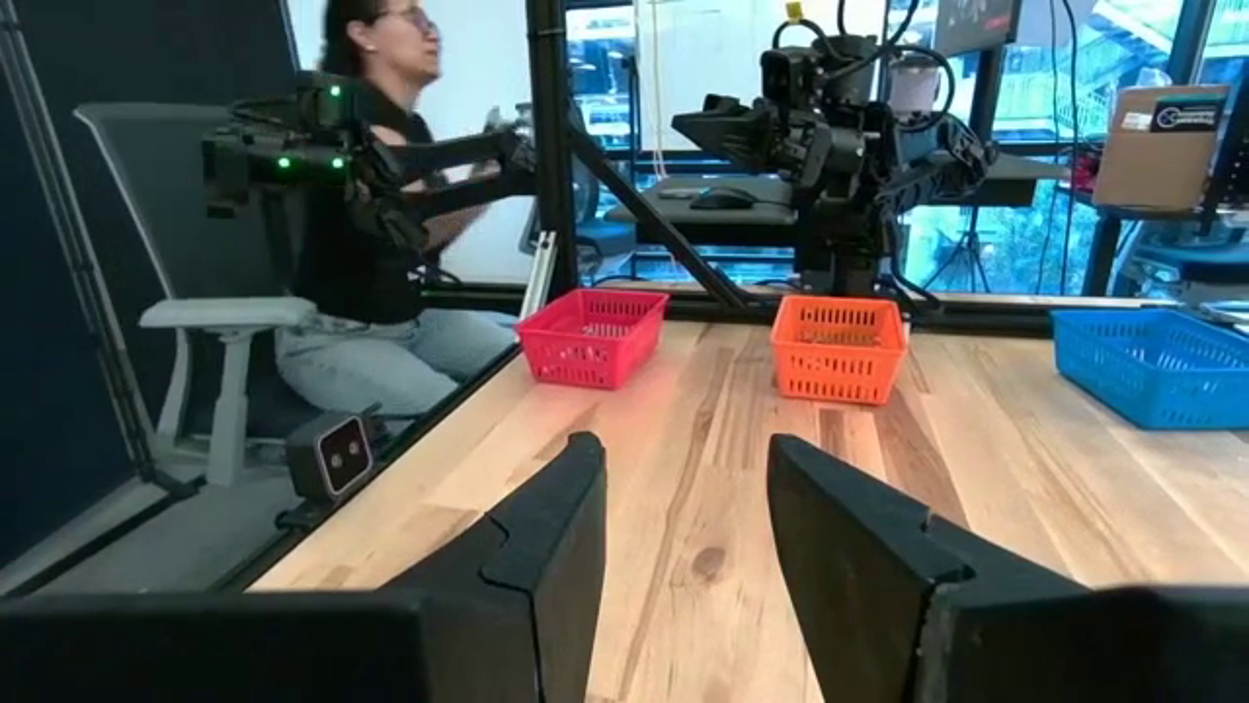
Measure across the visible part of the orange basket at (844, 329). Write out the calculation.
True size ≈ 10.6 cm
Edges: (773, 346), (903, 353)
Size in the image = √((903 − 773)² + (353 − 346)²) = 130 px
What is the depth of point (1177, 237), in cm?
284.4
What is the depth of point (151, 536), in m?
1.756
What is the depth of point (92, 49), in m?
1.741
